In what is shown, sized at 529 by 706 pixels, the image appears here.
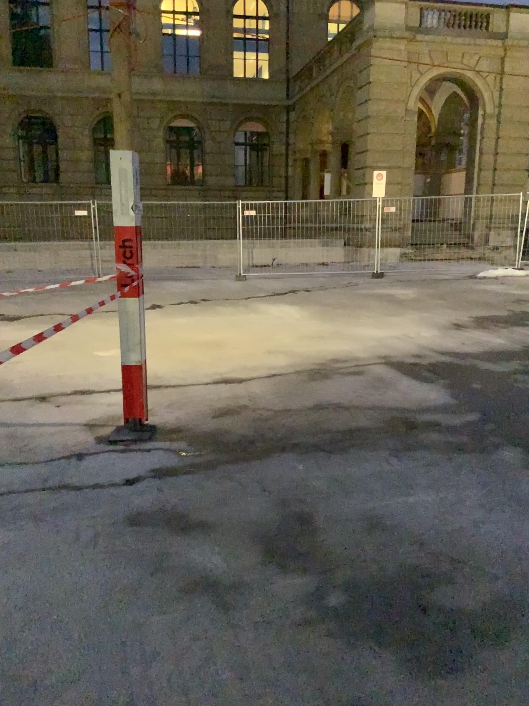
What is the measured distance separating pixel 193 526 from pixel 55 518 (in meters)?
0.75

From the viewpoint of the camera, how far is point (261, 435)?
14.0ft

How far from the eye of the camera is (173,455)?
394cm

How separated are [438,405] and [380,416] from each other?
0.55 meters

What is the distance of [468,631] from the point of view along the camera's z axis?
220cm

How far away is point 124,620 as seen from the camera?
2.31 meters

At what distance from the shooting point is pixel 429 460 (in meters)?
3.72

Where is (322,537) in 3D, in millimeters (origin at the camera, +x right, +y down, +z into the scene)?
(289, 944, 2871)

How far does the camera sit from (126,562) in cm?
270

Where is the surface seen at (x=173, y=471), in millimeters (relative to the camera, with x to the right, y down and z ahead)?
(-566, 796, 3689)

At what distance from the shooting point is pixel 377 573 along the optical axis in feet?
8.42

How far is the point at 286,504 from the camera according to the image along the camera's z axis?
322cm

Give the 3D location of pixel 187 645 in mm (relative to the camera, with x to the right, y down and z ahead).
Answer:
(-282, 1112, 2170)

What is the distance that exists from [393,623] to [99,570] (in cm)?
131

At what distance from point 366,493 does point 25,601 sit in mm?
1817

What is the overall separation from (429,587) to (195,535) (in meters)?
1.14

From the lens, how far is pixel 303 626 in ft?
7.39
